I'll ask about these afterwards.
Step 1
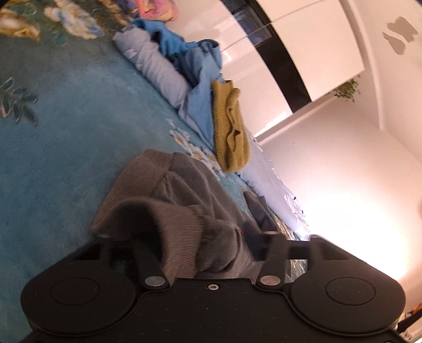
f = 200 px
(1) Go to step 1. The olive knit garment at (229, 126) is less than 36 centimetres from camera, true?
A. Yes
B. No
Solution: B
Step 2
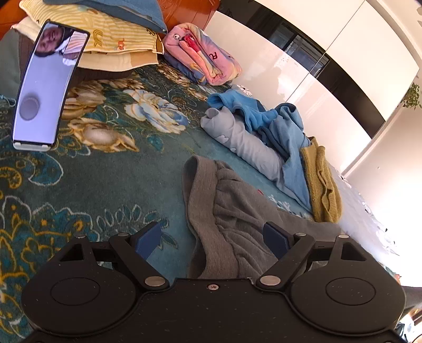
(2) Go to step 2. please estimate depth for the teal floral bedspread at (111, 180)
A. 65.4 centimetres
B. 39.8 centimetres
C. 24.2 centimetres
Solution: C
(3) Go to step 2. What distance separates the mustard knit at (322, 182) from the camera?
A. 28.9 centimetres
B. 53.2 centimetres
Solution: B
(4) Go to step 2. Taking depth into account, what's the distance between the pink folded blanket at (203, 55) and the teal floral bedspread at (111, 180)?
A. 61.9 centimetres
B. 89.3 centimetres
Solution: B
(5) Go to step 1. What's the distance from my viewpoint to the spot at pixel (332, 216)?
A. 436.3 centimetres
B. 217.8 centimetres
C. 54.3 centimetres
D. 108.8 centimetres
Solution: B
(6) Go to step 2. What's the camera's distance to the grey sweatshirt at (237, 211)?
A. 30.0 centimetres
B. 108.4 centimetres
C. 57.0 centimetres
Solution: A
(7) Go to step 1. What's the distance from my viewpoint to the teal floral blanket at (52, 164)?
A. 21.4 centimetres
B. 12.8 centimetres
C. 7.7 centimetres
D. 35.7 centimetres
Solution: B
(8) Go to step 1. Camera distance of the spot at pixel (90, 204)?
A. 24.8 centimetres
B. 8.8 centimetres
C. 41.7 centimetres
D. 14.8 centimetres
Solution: D
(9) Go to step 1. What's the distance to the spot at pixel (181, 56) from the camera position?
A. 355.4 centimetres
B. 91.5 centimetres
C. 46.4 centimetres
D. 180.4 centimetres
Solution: C
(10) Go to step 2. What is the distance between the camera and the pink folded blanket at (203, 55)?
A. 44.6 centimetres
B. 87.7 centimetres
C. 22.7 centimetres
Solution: B
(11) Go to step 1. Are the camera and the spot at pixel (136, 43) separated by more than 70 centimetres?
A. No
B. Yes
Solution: A
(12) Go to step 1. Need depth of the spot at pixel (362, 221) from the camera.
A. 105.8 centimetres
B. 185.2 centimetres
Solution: B
